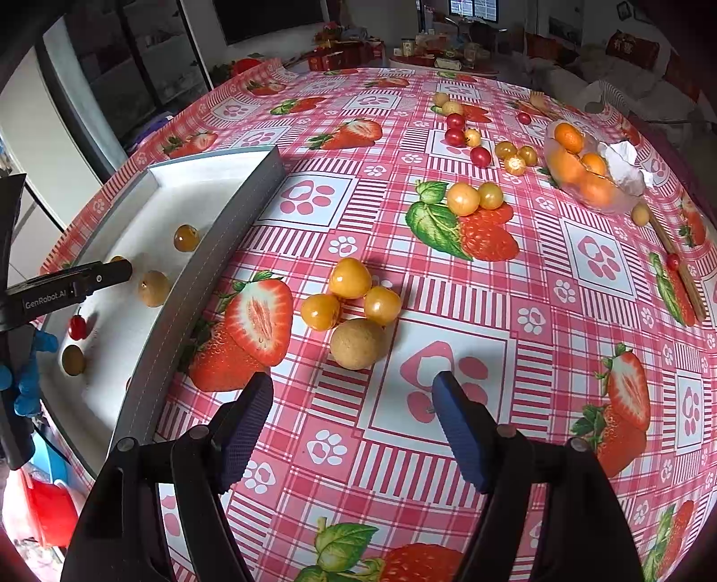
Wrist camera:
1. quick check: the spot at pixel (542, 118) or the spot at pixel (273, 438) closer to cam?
The spot at pixel (273, 438), it seems.
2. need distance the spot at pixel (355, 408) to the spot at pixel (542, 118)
approx 49.7 cm
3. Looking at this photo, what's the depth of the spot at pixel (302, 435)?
12.6 cm from the camera.
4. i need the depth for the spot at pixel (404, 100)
Depth: 31.7 cm.
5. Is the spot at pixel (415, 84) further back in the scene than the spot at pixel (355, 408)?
Yes.
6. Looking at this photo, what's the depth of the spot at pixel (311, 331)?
About 15.4 cm.
